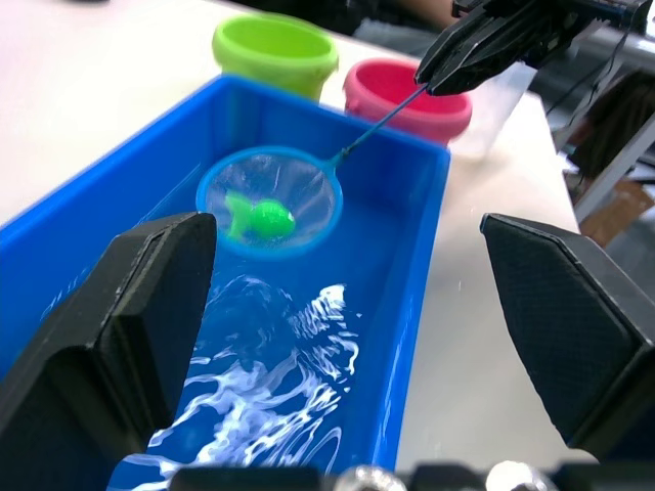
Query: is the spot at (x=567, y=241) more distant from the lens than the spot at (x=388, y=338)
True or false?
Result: false
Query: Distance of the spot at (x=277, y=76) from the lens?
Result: 35.9 cm
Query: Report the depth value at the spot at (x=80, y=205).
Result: 20.9 cm
